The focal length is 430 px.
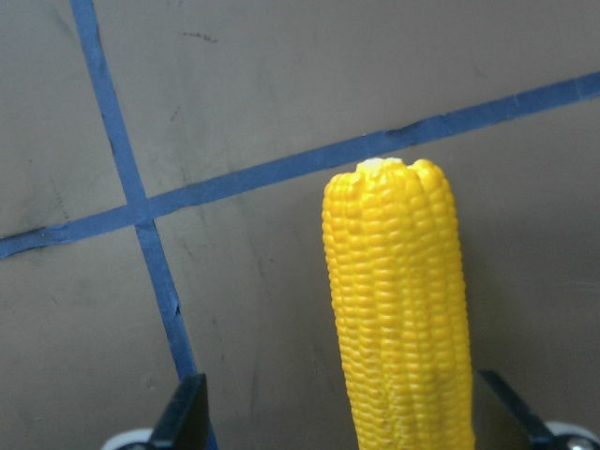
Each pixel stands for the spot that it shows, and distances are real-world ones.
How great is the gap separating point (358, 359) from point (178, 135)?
128 millimetres

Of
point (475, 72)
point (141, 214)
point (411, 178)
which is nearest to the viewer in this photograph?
point (411, 178)

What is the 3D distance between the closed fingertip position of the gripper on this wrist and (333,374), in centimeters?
4.3

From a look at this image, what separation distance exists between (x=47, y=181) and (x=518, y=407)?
220 mm

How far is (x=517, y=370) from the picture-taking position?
0.627ft

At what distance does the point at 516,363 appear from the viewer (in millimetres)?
191

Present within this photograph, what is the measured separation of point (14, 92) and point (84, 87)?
0.123 feet

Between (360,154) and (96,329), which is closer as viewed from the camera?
(360,154)

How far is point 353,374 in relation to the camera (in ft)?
0.542

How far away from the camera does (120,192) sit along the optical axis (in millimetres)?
208

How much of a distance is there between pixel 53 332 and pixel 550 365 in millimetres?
236

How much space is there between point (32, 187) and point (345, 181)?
160 mm

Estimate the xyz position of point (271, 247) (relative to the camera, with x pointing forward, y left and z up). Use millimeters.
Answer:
(201, 15, -11)

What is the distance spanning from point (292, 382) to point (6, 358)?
0.490 feet

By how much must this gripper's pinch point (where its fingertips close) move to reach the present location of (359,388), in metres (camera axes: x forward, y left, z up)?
(0.003, -0.009, -0.004)

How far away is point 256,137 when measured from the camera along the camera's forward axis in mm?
199

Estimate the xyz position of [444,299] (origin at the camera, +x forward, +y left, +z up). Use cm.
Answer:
(15.3, -5.0, -2.7)

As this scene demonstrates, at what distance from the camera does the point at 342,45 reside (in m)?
0.191

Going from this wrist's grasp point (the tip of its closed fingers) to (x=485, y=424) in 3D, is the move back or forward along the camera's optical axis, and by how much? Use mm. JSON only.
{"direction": "back", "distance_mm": 24}

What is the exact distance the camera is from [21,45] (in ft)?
0.688

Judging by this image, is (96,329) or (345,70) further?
(96,329)

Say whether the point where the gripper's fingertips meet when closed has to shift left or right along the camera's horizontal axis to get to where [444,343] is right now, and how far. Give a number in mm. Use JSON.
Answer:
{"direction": "right", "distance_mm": 38}

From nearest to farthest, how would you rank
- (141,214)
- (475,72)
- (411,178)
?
(411,178)
(475,72)
(141,214)

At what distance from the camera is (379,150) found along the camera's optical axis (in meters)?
0.192

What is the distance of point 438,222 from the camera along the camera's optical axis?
0.152m

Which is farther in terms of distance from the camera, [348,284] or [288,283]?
[288,283]

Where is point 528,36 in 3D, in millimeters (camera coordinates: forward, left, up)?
(182, -94, 79)
